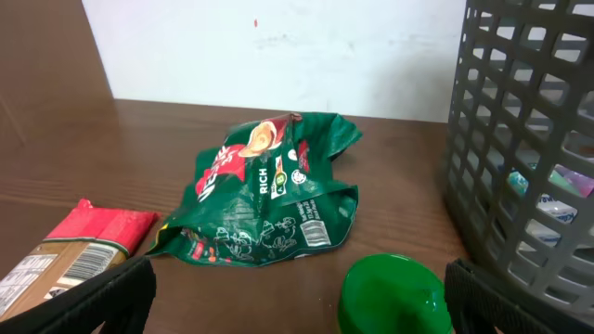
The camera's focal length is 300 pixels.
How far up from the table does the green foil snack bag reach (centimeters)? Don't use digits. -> Eleven centimetres.
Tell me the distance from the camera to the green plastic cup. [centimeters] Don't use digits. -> Nineteen centimetres.
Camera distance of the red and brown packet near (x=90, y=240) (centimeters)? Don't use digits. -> Twenty-nine centimetres.
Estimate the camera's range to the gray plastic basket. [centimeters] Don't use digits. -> Twenty centimetres.
